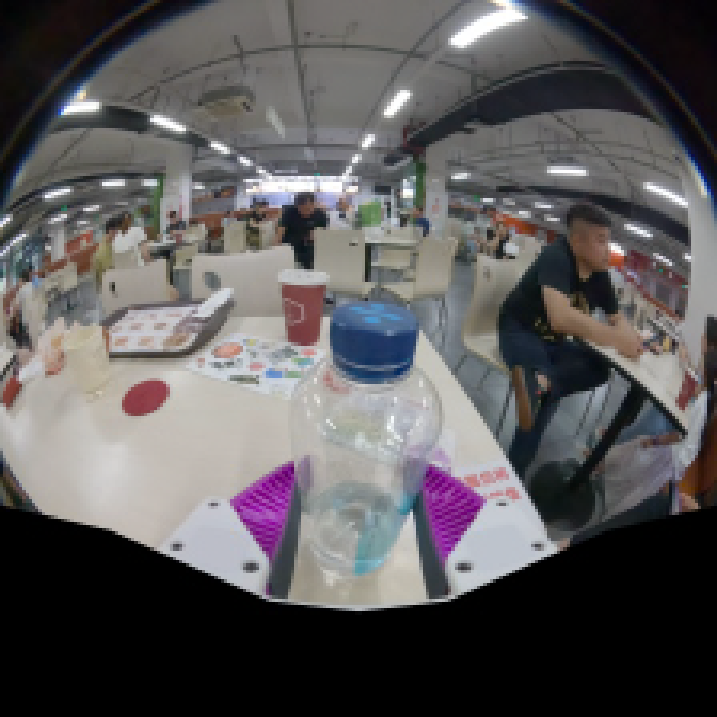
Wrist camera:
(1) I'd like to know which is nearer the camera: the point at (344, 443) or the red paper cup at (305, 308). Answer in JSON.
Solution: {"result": "point at (344, 443)"}
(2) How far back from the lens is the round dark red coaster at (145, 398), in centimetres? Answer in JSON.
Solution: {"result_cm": 32.9}
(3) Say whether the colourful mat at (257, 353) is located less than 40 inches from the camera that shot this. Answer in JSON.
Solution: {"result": true}
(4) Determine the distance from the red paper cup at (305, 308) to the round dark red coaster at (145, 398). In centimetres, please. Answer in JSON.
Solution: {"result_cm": 31.2}
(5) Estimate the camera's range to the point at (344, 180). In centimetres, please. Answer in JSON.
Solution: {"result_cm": 659.9}
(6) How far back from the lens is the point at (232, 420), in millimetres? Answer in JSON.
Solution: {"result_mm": 322}
